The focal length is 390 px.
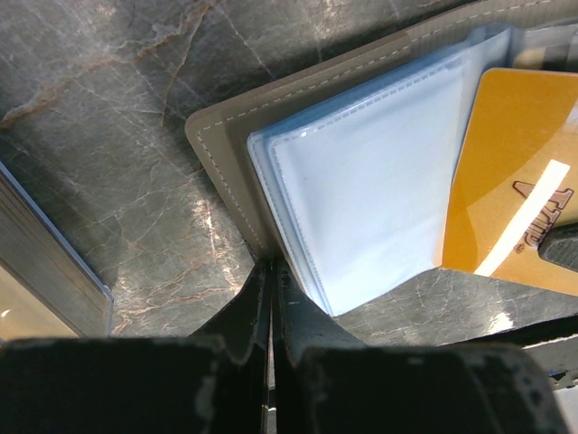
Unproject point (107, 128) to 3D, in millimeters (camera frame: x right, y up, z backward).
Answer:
(-47, 23, -99)

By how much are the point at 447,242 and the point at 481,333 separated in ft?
0.421

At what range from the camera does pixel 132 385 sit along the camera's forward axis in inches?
1.21

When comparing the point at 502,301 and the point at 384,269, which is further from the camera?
the point at 502,301

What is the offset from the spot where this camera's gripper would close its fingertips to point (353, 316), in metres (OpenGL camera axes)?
(0.039, -0.031, -0.046)

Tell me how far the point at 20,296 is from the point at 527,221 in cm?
14.8

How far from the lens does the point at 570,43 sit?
0.093m

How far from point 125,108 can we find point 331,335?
73mm

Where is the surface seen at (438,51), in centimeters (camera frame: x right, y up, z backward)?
(3.6, 4.0, -9.5)

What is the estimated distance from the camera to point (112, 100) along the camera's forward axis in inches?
3.72

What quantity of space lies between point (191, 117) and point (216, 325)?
5.2 centimetres

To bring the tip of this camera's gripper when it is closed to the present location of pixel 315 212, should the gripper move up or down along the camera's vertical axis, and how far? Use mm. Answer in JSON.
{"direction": "up", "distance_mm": 20}

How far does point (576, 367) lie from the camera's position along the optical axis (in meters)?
0.315

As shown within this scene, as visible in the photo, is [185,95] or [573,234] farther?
[573,234]

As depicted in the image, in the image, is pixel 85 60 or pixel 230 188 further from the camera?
pixel 230 188

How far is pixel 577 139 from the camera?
102mm

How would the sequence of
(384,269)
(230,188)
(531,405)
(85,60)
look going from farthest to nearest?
(384,269), (230,188), (85,60), (531,405)

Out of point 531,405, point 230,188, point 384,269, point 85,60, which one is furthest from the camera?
point 384,269

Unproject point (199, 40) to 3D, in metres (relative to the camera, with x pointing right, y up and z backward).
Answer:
(-0.021, 0.040, -0.088)

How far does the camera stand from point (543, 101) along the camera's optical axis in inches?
3.86

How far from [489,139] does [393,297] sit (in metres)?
0.099

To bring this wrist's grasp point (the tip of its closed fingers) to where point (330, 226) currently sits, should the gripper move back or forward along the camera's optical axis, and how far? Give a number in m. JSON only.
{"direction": "back", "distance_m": 0.031}

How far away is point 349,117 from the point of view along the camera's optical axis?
9.4 cm

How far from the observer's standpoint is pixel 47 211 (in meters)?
0.114

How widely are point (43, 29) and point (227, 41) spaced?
0.039 meters

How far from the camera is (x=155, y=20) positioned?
8.4 centimetres

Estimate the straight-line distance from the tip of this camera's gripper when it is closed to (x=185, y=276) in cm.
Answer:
3.3
